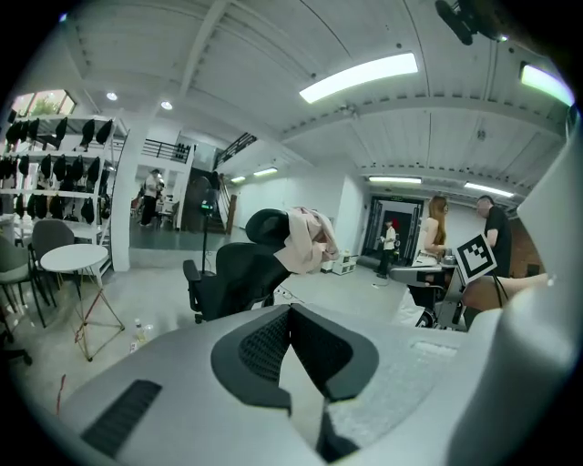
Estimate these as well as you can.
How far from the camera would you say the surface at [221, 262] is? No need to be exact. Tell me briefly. Around 0.5 meters.
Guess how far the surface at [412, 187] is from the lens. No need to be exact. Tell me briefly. Depth: 3.3 meters.
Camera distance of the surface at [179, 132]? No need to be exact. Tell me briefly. The depth is 4.9 meters.
